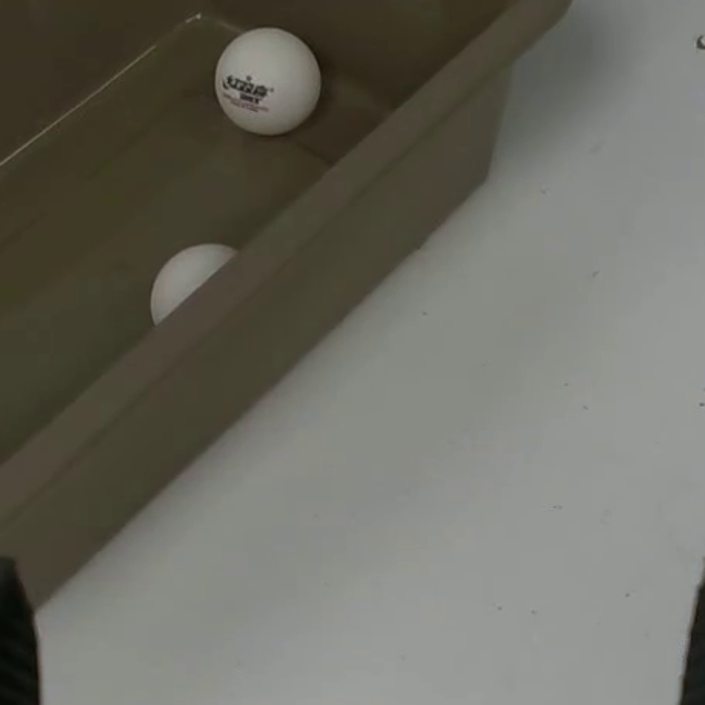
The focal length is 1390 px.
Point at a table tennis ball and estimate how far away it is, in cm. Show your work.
Pixel: (270, 74)
Edge pixels: (267, 28), (267, 134)
Size in pixels = 134 − 28 = 106 px
Real size ≈ 3.9 cm
Distance from the camera = focal length × real size ÷ size in pixels = 1390 × 3.9 ÷ 106 = 51.1 cm
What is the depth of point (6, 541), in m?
0.350
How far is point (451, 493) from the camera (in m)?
0.436
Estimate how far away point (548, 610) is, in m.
0.407
